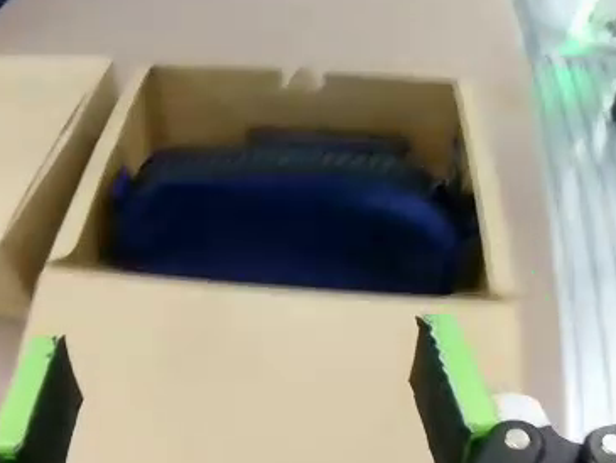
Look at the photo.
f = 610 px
depth reading for pixel [115, 220]: 35.2 cm
depth reading for pixel [277, 61]: 55.8 cm
depth reading for pixel [562, 450]: 9.9 cm
depth reading for pixel [232, 201]: 34.2 cm
depth reading for pixel [205, 10]: 61.6 cm
